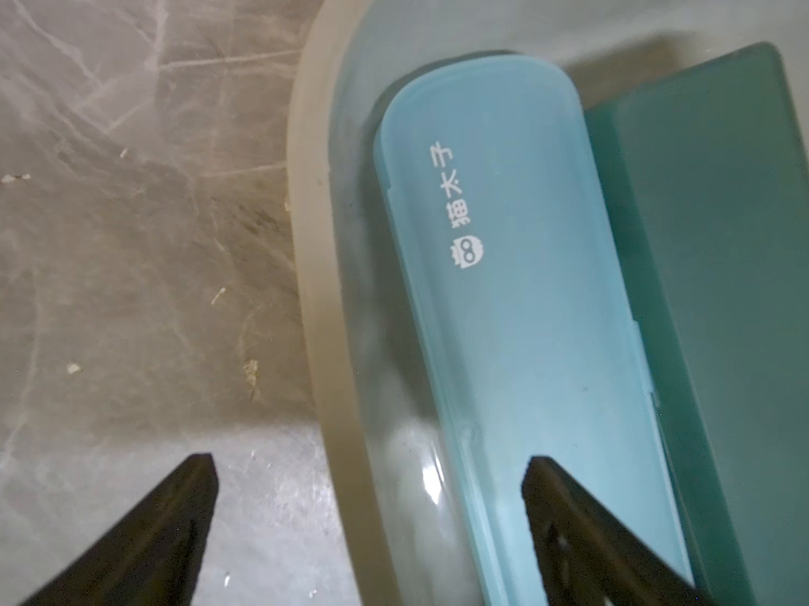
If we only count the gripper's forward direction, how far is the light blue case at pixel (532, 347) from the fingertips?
0.034 meters
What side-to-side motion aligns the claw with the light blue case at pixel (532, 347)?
right: 0.056 meters
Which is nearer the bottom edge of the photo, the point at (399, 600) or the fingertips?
the point at (399, 600)
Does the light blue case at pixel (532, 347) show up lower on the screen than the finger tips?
no
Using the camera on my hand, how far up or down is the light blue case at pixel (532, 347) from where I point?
up: 0.013 meters
